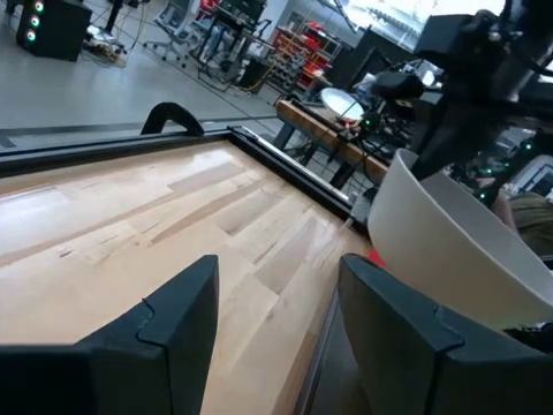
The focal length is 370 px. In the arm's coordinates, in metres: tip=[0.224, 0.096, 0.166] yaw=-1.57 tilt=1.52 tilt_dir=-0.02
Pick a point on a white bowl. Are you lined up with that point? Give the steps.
White bowl: at (451, 251)
Where the gripper would land, going straight down: below the image
Offset right in the image ~ 0.130 m
Offset up in the image ~ 0.115 m
Image right, in the arm's axes = (cos(yaw), sin(yaw)) = (cos(-1.57), sin(-1.57)) = (0.001, -1.000)
Image up, in the arm's axes = (-sin(yaw), cos(yaw)) = (1.000, 0.001)
Move = offset right * image right + offset up * image up = 0.130 * (0.001, -1.000) + 0.115 * (1.000, 0.001) = (0.115, -0.130) m
Goal = tip + move = (0.224, 0.096) + (0.115, -0.130) = (0.339, -0.034) m
Distance to move = sqrt(0.115**2 + (-0.130)**2) = 0.174 m
Lined up (within 0.02 m)? 0.174 >= 0.02, so no
